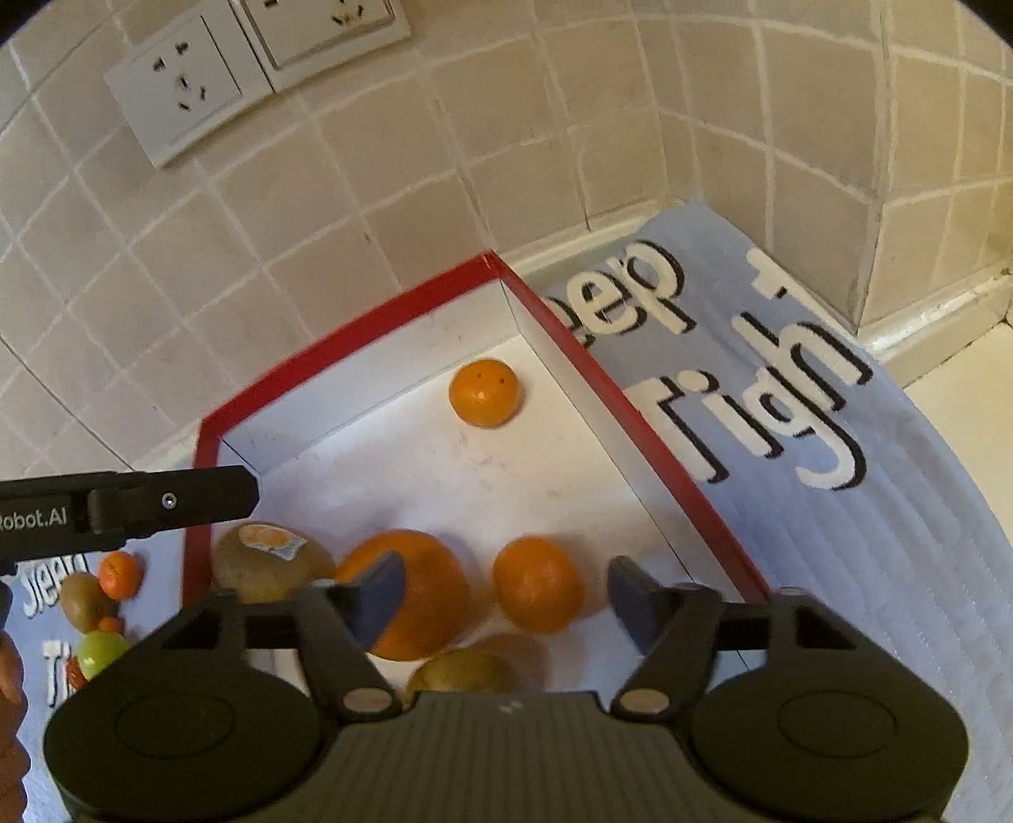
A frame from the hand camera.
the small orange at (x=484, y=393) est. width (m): 0.04
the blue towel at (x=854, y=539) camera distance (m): 0.17
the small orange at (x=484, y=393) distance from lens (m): 0.25
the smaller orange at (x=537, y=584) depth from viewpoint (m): 0.17
